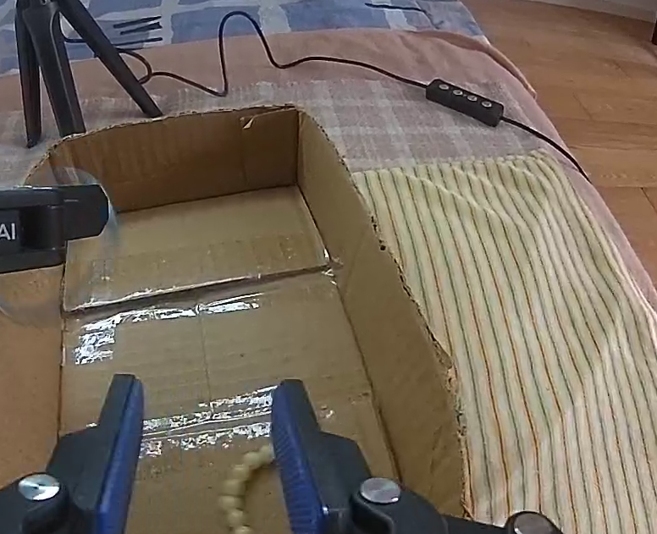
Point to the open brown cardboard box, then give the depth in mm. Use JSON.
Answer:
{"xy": [391, 277], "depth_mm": 227}

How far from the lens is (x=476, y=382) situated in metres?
0.26

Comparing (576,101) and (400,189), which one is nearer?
(400,189)

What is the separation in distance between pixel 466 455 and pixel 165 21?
24.35 inches

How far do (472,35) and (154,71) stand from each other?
0.38 metres

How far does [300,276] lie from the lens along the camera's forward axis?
0.959 feet

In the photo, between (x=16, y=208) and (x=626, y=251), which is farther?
(x=626, y=251)

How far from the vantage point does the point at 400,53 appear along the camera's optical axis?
0.49 m

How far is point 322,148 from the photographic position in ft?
0.94

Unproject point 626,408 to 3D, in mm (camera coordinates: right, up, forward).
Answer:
(170, -76, 247)

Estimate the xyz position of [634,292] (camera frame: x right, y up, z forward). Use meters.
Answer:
(0.199, -0.017, 0.292)

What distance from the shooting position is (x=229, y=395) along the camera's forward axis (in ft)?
0.79

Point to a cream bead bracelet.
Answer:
(251, 498)

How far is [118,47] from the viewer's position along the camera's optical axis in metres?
0.54

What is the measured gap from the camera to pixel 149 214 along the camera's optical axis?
1.046ft

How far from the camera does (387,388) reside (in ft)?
0.77

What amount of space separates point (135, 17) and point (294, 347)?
22.24 inches

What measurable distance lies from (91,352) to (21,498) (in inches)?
7.80

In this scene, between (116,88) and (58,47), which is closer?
(58,47)
